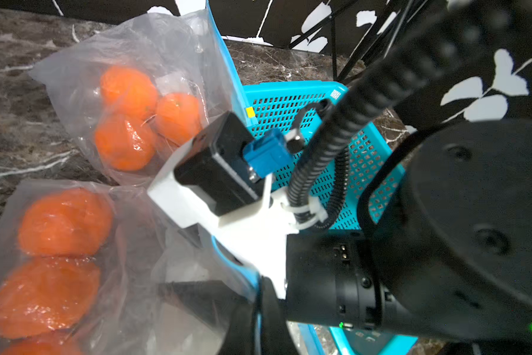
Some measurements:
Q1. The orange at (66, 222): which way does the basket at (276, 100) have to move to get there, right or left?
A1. left

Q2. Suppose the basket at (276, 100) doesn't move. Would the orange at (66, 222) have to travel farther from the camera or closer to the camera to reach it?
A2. farther

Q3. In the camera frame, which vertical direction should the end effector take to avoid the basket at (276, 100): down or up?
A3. down

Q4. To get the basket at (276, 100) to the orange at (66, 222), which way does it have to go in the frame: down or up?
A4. down

